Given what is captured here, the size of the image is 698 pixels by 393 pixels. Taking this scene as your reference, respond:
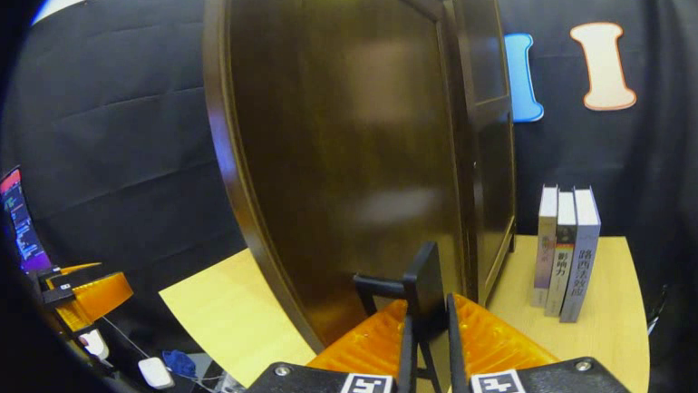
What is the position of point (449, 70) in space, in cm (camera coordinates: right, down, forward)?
(10.0, -15.1, 26.6)

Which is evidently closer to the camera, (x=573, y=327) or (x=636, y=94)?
(x=573, y=327)

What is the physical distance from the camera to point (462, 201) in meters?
0.323

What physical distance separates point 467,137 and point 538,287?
1.211ft

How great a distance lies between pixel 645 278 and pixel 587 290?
564 millimetres

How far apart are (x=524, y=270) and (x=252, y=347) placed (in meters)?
0.644

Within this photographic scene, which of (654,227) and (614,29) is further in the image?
(654,227)

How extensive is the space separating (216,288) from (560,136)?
1.151m

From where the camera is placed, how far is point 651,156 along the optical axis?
0.482 metres

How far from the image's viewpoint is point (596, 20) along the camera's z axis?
433 millimetres

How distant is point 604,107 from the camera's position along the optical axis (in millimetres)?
532

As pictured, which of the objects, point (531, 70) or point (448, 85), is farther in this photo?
point (531, 70)

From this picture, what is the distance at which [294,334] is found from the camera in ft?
1.796

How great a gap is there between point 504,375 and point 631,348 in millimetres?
482

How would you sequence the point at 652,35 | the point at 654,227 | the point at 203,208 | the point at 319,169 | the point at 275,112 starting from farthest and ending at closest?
the point at 203,208
the point at 654,227
the point at 652,35
the point at 319,169
the point at 275,112

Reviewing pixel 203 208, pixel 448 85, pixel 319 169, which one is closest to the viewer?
pixel 319 169

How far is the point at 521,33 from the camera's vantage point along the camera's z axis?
23.27 inches

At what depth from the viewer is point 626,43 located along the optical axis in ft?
1.323

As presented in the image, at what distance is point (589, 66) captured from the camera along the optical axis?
1.677 ft

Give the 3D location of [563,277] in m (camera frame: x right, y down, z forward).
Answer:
(0.330, 0.163, 0.360)

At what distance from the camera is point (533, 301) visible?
449mm

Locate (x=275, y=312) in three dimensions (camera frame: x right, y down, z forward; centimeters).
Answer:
(-19.4, 31.3, 63.9)

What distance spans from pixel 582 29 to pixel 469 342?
0.902 metres
